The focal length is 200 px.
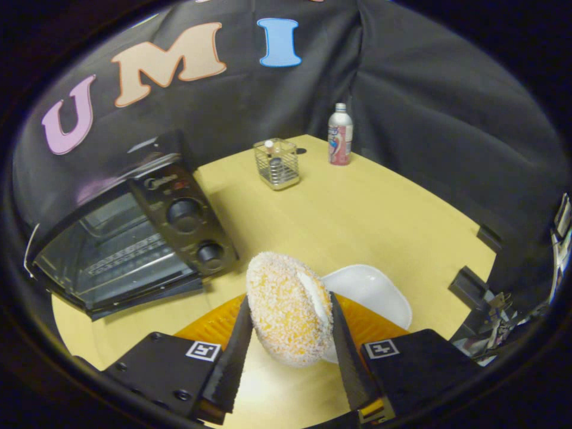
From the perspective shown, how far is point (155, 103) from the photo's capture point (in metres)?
0.400

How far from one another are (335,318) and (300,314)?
2.3 centimetres

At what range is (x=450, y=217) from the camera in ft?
1.100

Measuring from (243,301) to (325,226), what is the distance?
249mm

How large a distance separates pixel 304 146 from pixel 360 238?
1.675 ft

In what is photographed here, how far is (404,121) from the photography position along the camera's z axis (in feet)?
1.918

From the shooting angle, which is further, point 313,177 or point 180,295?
point 313,177

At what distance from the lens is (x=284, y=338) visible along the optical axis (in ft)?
0.297

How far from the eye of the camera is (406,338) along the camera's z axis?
0.057 metres

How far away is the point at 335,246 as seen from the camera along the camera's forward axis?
30.5 centimetres

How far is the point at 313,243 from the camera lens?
0.314 meters

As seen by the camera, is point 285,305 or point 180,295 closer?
point 285,305

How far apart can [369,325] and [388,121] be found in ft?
2.803

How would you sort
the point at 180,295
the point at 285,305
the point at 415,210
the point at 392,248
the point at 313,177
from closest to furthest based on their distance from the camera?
1. the point at 285,305
2. the point at 180,295
3. the point at 392,248
4. the point at 415,210
5. the point at 313,177

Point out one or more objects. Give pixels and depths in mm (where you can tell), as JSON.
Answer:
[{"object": "sugared doughnut", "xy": [287, 308], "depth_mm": 100}, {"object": "open toaster oven", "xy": [127, 244]}]

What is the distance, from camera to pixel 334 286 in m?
0.239

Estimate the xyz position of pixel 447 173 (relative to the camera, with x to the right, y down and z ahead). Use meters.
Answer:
(0.607, -0.190, 0.538)

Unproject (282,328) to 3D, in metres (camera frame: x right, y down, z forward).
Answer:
(-0.002, 0.074, 0.094)
